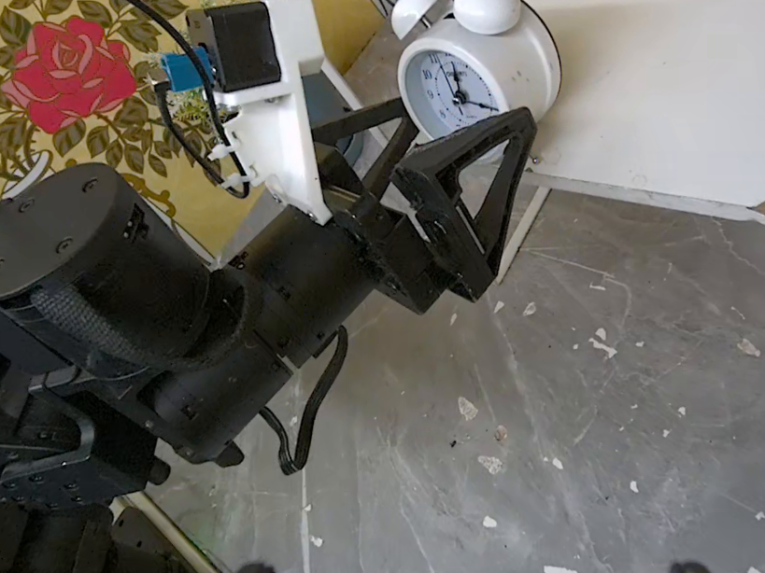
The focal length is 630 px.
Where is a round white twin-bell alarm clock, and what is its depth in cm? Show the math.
Position in the image: (478, 67)
Endpoints: (404, 49), (543, 22)
Apparent size = √((543 - 404)² + (49 - 22)²) = 142 px
Physical size ≈ 7.5 cm
Depth = focal length · physical size / apparent size = 630 · 7.5 / 142 = 33.3 cm
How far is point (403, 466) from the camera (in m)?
0.481
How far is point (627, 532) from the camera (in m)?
0.387
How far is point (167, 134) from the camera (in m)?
0.787
